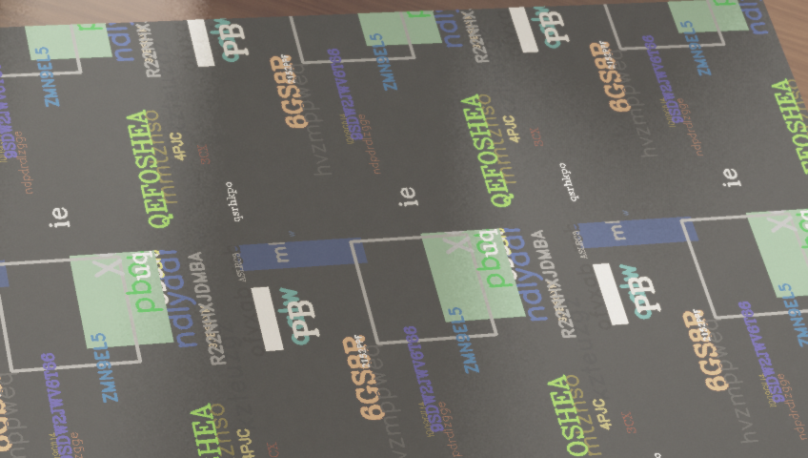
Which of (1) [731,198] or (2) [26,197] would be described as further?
(1) [731,198]

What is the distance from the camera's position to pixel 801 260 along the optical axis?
73.7 cm

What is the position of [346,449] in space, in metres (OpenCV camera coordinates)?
(-0.014, 0.054, 0.669)

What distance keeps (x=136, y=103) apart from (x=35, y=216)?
48 mm

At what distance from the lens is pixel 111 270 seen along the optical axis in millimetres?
688

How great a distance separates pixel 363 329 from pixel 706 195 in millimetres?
112

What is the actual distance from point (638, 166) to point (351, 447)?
12.9cm

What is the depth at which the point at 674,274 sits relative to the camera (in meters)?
0.725

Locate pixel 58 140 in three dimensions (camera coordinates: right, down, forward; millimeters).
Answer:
(-90, -23, 710)

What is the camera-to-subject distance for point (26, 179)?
0.700 metres

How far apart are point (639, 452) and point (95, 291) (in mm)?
143

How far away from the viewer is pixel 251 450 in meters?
0.664

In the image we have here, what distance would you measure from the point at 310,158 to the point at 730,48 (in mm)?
135

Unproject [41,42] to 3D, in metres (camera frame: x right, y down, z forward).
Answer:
(-0.097, -0.050, 0.729)

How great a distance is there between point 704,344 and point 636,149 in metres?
0.065

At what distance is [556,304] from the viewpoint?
71.0cm

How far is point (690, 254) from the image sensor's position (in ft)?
2.395

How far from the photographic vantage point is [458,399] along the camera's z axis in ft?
2.249

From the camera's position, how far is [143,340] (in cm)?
67.7

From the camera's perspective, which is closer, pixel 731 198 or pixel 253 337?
pixel 253 337
